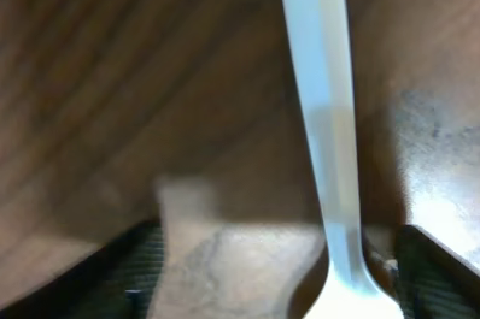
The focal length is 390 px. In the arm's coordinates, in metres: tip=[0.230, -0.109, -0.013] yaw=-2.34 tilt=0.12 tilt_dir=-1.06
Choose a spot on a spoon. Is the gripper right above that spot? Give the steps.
Spoon: at (353, 305)
Where the gripper would land: (275, 246)
Offset right in the picture ≈ 0.019 m
Offset up in the picture ≈ -0.015 m
Picture right, in the arm's axes = (cos(yaw), sin(yaw)) = (cos(-2.34), sin(-2.34)) = (-0.696, -0.718)
Picture up, in the arm's axes = (-sin(yaw), cos(yaw)) = (0.718, -0.696)
Move = offset right × picture right + offset up × picture up = 0.019 × (-0.696, -0.718) + (-0.015) × (0.718, -0.696) = (-0.024, -0.003) m
Goal = tip + move = (0.230, -0.109) + (-0.024, -0.003) = (0.206, -0.112) m
Distance to move = √((-0.024)² + (-0.003)²) = 0.024 m
Lined up (within 0.02 m)? 0.024 ≥ 0.02, so no
